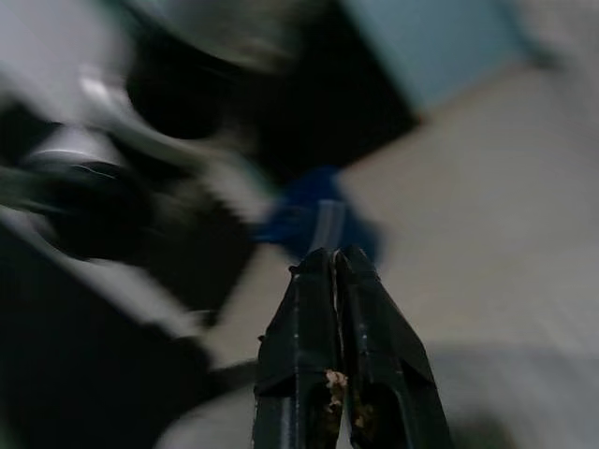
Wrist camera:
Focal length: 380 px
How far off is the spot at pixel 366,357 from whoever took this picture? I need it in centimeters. 6.6 centimeters.
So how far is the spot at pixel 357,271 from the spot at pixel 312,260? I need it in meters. 0.011 meters.
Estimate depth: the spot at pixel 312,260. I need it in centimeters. 9.0 centimeters.
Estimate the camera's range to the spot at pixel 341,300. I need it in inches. 3.2 inches.
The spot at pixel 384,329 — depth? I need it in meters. 0.070 meters.
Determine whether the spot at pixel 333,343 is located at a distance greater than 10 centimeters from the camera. No.
